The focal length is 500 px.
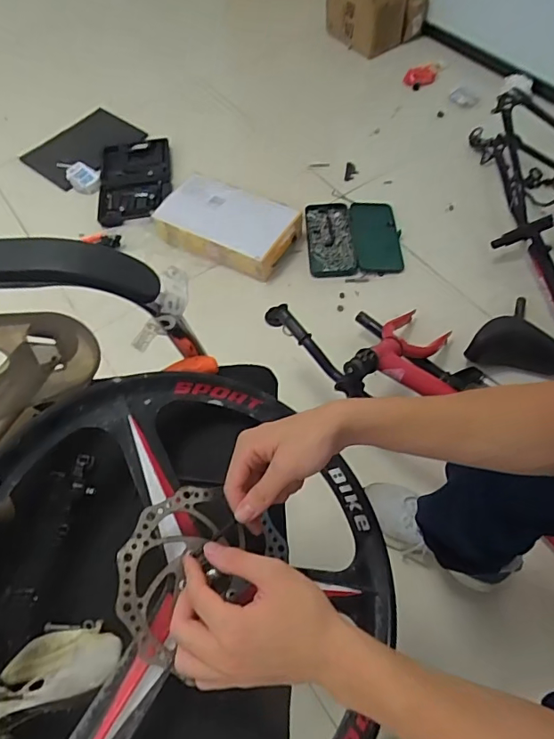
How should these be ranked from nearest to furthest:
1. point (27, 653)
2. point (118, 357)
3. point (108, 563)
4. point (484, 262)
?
point (27, 653) < point (108, 563) < point (118, 357) < point (484, 262)

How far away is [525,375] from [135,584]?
0.960m

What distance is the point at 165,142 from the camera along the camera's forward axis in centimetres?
155.6

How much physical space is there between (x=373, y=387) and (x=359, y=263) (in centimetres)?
46.4

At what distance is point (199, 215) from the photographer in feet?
4.478

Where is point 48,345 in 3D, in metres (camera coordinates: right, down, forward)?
(-0.249, -0.027, 0.545)

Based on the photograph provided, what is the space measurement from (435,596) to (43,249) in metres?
0.830

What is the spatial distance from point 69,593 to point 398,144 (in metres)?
1.508

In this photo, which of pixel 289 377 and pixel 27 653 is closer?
pixel 27 653

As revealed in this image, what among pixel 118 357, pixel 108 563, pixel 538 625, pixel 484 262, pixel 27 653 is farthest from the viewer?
pixel 484 262

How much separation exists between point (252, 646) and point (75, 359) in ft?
1.168

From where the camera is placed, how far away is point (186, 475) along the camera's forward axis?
1.784 feet

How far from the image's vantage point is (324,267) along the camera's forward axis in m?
1.282

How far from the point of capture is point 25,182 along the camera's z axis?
1493 mm

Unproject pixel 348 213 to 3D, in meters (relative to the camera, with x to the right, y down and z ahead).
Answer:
(0.198, -0.433, 1.382)

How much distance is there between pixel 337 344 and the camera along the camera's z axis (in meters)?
1.166

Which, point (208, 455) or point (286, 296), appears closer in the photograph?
point (208, 455)

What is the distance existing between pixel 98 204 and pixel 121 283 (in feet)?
3.715

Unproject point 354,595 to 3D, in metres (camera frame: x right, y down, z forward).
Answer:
(0.079, 0.232, 0.514)

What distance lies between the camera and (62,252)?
1.517ft

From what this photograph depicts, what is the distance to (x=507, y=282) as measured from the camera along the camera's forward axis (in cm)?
139.6

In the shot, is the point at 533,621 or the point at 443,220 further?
the point at 443,220

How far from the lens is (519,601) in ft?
2.839
